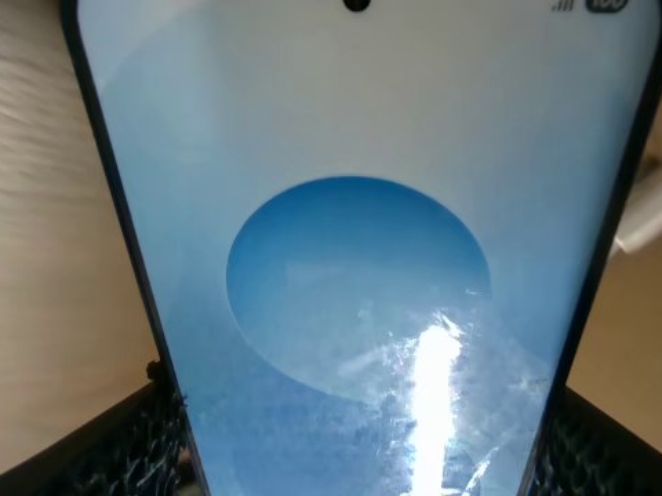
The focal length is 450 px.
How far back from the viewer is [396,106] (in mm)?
61

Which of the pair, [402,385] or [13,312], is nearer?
[402,385]

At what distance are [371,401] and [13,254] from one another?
97 mm

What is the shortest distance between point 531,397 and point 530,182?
42mm

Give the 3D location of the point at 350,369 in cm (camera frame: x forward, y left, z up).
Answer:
(8.3, -0.4, -2.3)

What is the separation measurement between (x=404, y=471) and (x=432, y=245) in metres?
0.053

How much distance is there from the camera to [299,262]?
0.244ft

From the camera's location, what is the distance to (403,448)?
91 mm

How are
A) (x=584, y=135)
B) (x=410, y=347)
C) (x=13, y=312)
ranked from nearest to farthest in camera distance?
1. (x=584, y=135)
2. (x=410, y=347)
3. (x=13, y=312)

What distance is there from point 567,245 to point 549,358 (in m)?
0.022

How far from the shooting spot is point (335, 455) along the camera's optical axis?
94mm

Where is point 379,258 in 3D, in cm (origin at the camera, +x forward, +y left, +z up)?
(7.3, -0.8, -0.2)

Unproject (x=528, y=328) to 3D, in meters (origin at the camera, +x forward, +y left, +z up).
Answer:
(0.074, -0.034, -0.014)

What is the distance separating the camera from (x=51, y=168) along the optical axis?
0.102 meters

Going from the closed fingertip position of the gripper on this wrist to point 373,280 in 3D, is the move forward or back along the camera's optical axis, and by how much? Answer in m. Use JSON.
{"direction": "back", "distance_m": 0.021}

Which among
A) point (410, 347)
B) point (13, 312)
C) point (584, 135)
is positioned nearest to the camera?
point (584, 135)

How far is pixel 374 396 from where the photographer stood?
0.086 metres

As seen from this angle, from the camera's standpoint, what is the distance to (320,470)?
0.318ft

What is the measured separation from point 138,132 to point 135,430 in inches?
1.95

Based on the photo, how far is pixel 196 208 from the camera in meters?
0.072

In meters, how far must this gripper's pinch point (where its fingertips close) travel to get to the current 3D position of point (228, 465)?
0.032

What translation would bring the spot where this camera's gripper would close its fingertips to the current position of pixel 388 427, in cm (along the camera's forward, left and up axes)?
(-0.6, -0.6, -0.2)

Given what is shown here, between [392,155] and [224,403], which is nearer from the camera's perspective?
[392,155]

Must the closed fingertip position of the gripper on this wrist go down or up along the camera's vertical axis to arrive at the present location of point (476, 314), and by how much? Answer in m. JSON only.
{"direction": "up", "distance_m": 0.022}

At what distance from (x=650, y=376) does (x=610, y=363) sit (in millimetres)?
68

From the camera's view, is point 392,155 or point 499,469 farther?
point 499,469

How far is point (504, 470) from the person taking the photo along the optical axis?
0.296 ft
